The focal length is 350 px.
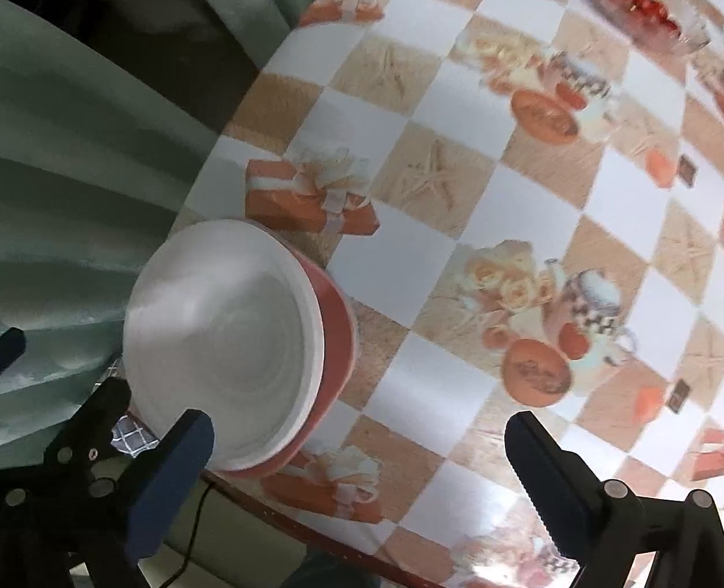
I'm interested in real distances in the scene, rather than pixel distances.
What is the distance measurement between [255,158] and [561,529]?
9.55 inches

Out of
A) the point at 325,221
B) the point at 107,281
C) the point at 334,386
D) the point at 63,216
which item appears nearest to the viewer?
the point at 334,386

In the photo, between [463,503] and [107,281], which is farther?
[107,281]

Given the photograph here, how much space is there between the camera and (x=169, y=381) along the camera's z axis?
180 millimetres

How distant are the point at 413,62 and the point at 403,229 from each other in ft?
0.40

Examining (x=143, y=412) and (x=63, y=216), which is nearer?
(x=143, y=412)

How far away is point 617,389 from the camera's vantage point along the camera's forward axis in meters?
0.18

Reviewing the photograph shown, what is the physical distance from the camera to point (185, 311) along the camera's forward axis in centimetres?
18.5

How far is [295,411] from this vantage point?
0.14 m

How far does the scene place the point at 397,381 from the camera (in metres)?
0.20

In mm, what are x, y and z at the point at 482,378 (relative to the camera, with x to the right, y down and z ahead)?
(71, 49, 193)

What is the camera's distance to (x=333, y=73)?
0.678ft

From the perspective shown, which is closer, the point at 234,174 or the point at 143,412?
the point at 143,412

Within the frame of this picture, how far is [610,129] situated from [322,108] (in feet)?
0.67

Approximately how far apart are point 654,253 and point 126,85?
2.188ft

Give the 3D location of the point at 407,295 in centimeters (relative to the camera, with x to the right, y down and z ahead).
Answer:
(2.6, 0.1, 20.0)

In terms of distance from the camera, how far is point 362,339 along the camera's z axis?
20.3 cm

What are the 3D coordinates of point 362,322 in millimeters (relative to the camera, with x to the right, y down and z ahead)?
(0, 16, 203)

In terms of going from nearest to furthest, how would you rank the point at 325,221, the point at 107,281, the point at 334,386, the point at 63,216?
1. the point at 334,386
2. the point at 325,221
3. the point at 63,216
4. the point at 107,281

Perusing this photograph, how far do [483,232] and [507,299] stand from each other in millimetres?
41

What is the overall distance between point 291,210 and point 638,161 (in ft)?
0.80

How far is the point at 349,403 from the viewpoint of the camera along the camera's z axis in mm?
203

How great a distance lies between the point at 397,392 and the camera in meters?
0.20
